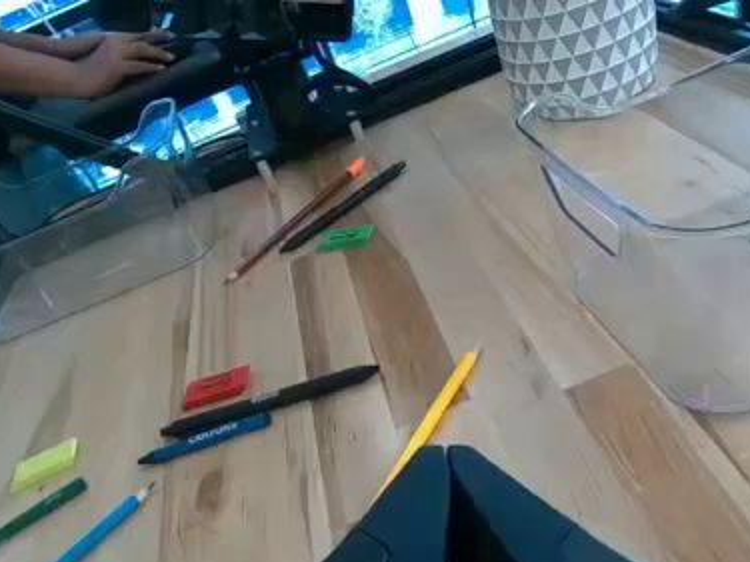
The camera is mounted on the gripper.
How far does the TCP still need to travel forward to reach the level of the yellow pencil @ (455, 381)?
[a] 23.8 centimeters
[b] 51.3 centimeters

a

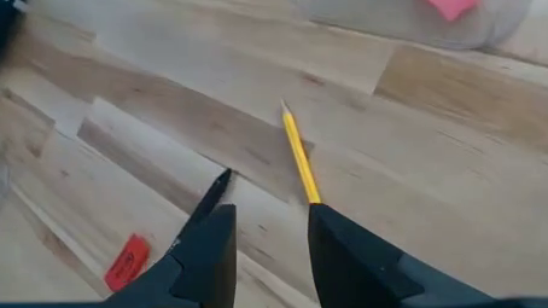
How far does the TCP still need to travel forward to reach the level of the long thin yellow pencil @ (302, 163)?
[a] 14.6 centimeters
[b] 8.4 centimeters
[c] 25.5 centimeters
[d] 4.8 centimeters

a

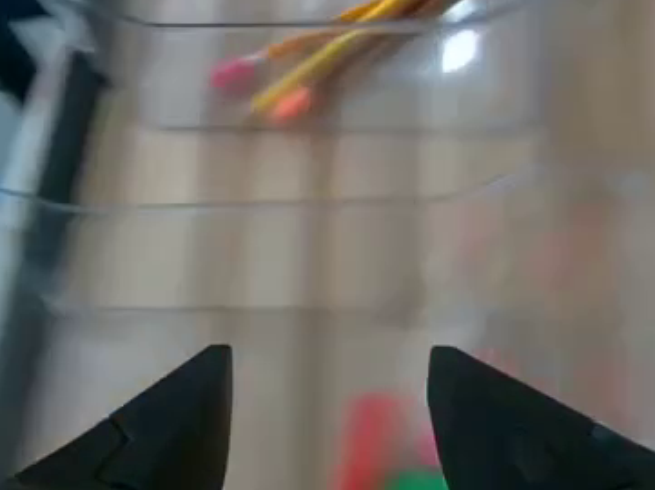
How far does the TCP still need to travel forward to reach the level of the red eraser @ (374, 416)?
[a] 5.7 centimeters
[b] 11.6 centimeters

b

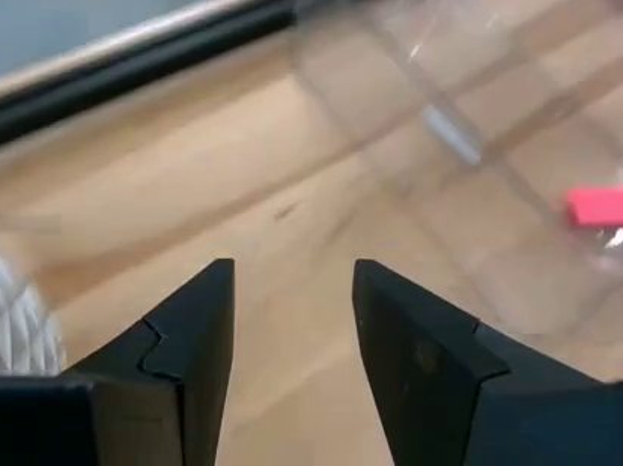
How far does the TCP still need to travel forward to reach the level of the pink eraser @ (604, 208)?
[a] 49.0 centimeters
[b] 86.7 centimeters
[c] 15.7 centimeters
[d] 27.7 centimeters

c

